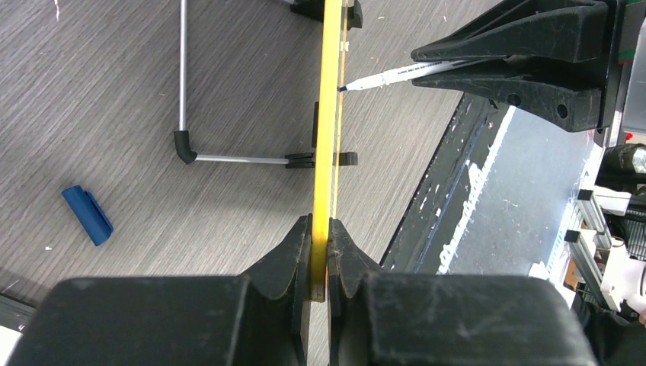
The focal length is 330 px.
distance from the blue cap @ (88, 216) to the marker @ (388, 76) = 228 mm.
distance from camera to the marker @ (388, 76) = 237 mm.
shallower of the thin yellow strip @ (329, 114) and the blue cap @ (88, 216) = The thin yellow strip.
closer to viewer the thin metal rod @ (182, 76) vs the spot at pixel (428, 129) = The thin metal rod @ (182, 76).
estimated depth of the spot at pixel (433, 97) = 437 mm.
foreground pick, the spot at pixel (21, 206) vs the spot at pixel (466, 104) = The spot at pixel (21, 206).
